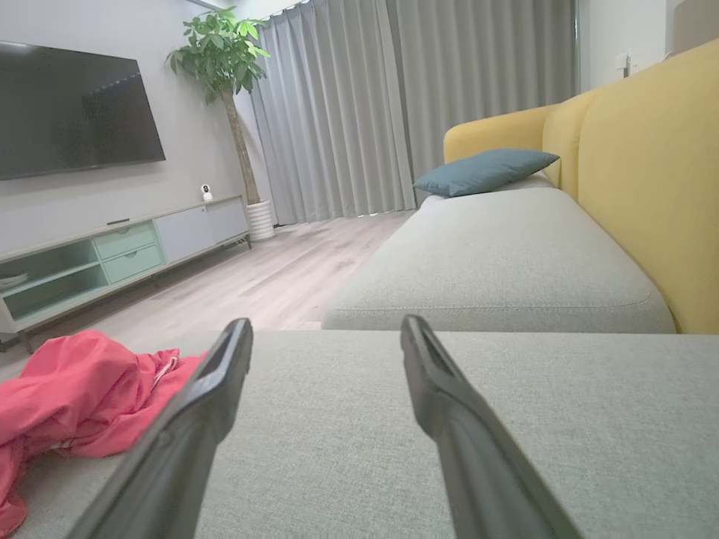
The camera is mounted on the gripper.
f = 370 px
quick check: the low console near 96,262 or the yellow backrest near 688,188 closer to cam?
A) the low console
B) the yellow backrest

B)

